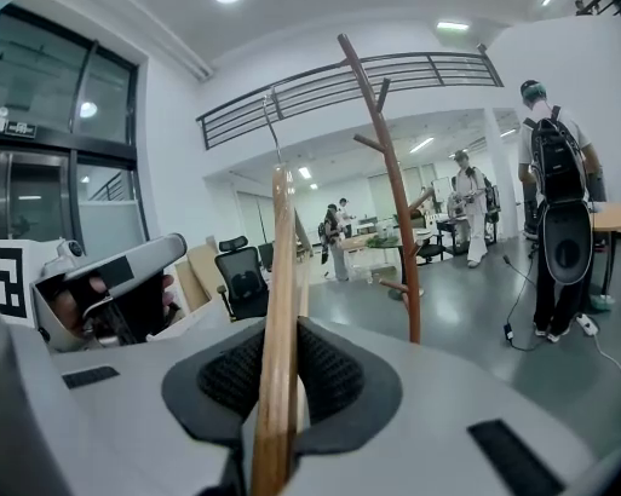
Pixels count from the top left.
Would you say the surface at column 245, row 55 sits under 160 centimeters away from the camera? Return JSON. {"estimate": false}
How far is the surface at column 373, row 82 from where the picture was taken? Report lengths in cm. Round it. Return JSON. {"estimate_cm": 250}
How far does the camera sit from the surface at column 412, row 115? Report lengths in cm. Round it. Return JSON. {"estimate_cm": 245}
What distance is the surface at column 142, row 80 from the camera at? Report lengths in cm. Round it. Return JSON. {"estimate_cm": 146}
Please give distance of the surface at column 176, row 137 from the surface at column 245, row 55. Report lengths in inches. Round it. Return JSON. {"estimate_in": 99}
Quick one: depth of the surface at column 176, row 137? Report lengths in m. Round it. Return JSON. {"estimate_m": 2.26}
